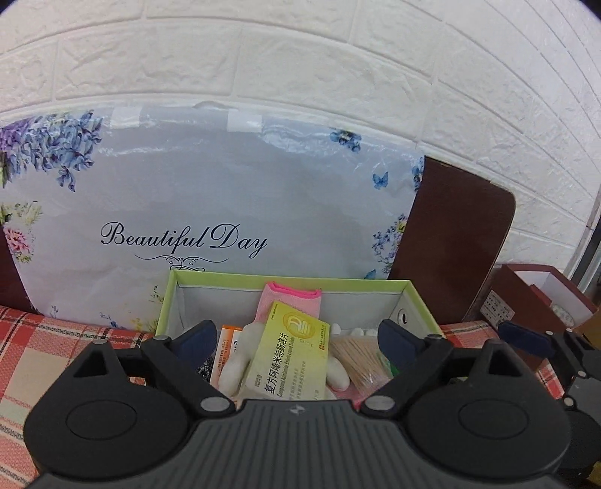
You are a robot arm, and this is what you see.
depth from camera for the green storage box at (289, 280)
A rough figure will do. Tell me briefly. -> Looks like 29 cm.
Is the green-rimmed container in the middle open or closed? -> Open
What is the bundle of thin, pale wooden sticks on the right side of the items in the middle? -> A pack of toothpicks or cotton swabs
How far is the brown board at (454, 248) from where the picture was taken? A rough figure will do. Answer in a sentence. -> The depth is 33 cm.
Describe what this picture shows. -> Behind a black gripper, an open green-rimmed container holds a yellow-green box and other small items, in front of a floral sheet reading "Beautiful Day" on a white brick-patterned wall.
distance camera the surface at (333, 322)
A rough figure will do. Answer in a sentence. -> It's about 34 cm away.
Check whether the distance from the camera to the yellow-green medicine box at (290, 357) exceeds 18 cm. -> yes
